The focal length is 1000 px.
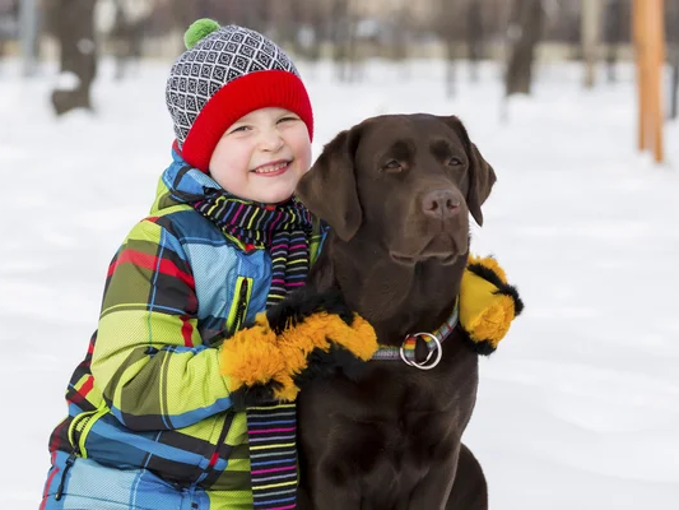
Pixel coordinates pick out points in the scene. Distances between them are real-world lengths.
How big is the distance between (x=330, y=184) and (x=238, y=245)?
332 mm

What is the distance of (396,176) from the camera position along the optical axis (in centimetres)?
225

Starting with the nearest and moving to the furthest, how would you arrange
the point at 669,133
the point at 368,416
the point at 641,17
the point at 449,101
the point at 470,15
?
the point at 368,416 → the point at 641,17 → the point at 669,133 → the point at 449,101 → the point at 470,15

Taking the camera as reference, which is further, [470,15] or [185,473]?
[470,15]

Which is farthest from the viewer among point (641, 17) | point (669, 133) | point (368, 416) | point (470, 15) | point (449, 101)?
point (470, 15)

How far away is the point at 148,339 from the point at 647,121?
8.15 meters

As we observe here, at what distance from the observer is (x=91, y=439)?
2.37 m

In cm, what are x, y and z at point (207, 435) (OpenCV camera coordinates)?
(-31, 42, 234)

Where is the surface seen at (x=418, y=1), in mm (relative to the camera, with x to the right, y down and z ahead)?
(1735, -5553, 21885)

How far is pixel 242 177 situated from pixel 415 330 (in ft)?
1.90

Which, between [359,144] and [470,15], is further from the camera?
[470,15]

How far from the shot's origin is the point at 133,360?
7.39 feet

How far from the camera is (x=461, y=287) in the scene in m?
2.46

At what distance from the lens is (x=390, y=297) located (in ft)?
7.59

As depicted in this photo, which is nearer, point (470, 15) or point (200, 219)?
point (200, 219)

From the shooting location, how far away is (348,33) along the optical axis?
21.3 metres

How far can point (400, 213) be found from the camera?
2183 millimetres

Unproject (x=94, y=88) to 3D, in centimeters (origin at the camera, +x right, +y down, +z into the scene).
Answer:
(-392, -267, 1600)

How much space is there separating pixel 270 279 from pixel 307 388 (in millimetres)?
321

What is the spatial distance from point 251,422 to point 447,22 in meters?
18.3

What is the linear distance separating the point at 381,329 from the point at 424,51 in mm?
21636

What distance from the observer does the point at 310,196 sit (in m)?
2.25

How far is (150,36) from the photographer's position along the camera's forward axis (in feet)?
77.5
